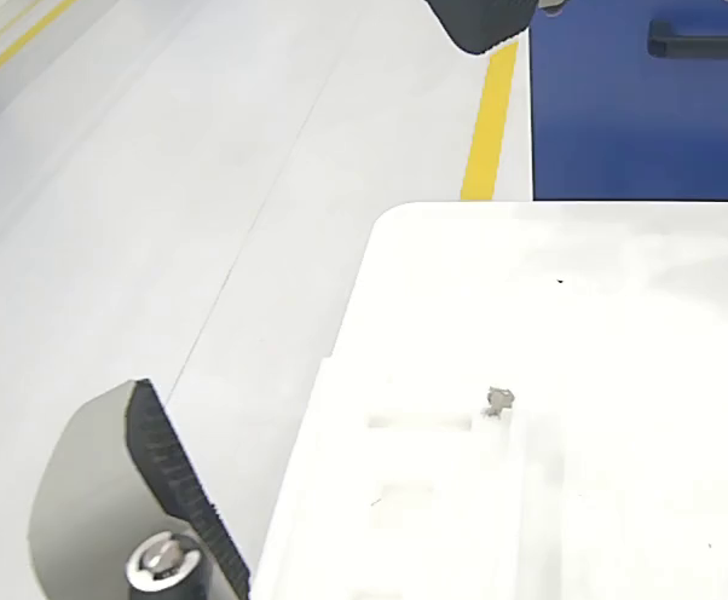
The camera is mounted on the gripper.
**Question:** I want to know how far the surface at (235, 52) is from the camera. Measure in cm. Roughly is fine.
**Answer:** 279 cm

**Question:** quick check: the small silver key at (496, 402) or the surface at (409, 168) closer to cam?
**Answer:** The small silver key at (496, 402)

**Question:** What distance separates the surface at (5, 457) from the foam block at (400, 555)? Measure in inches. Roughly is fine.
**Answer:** 55 in

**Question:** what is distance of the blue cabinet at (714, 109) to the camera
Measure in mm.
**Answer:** 647 mm

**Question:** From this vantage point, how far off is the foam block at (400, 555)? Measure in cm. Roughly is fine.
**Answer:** 43 cm

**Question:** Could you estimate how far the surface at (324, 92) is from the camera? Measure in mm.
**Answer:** 2378 mm

